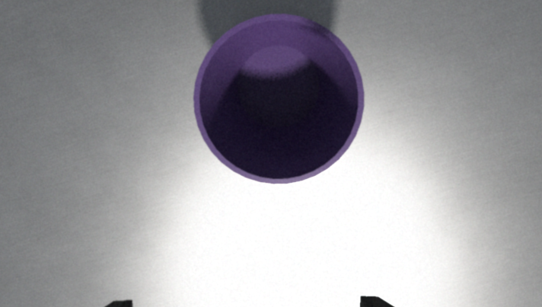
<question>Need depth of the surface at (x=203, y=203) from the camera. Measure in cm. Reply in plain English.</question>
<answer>Somewhere near 36.0cm.</answer>
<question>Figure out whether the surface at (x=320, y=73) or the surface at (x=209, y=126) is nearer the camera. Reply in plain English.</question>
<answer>The surface at (x=209, y=126) is nearer the lens.</answer>
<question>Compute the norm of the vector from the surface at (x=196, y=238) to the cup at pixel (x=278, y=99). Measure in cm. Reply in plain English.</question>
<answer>Roughly 11.8cm.</answer>
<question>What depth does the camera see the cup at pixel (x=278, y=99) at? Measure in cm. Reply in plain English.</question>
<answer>Close to 33.9cm.</answer>
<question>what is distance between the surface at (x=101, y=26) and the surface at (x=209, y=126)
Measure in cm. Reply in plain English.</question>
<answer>Roughly 12.6cm in a straight line.</answer>
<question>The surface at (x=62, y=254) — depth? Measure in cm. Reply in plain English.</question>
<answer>I'd say 37.0cm.</answer>
